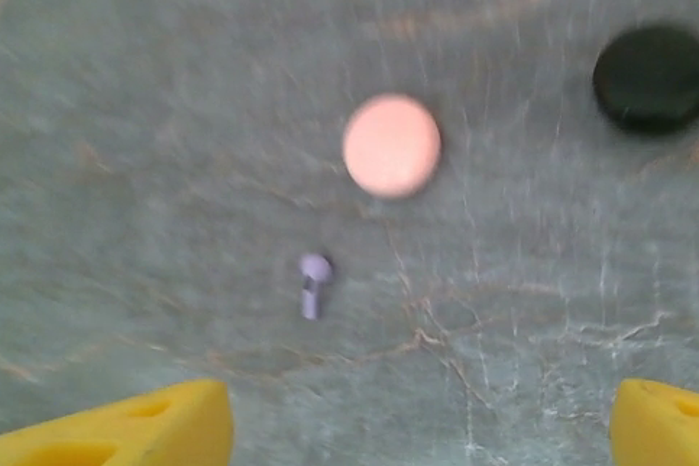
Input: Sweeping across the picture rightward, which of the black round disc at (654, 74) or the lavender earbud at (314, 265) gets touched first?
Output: the lavender earbud
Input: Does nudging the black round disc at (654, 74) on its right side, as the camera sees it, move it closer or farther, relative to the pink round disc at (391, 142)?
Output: closer
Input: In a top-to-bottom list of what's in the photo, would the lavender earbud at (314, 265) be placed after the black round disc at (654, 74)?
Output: yes
